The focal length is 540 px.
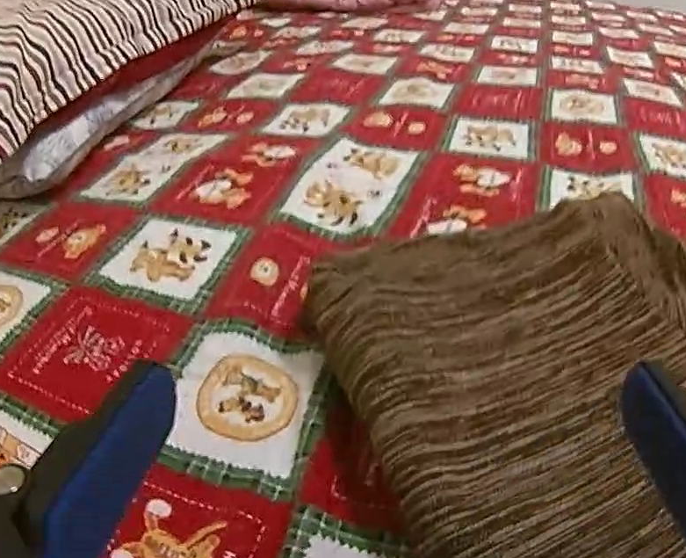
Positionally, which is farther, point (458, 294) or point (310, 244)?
point (310, 244)

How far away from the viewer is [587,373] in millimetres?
218

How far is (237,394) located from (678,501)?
0.695 ft

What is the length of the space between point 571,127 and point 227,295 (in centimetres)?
38.3

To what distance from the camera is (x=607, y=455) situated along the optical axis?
187 millimetres

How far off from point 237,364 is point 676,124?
1.717 feet

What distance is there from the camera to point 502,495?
0.180 metres

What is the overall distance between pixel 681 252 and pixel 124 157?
46.9 centimetres

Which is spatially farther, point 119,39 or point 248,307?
point 119,39

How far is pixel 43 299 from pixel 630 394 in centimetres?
32.8

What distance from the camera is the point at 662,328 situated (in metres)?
0.230

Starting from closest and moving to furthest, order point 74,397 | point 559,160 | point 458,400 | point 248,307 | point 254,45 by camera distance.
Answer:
point 458,400 → point 74,397 → point 248,307 → point 559,160 → point 254,45

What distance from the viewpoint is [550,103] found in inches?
21.28

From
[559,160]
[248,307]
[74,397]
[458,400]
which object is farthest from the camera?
[559,160]

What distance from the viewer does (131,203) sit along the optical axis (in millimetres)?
403

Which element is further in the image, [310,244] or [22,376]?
[310,244]

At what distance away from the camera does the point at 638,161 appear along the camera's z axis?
1.428 feet

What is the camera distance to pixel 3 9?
1.325ft

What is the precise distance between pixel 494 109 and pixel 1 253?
494 millimetres

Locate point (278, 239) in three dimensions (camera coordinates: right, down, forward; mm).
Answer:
(-44, -26, 357)

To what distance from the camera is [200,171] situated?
437 millimetres

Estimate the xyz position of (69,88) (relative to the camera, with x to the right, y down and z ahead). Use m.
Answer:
(-0.249, -0.161, 0.415)

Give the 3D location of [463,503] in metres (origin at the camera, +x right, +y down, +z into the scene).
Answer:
(0.041, 0.082, 0.179)
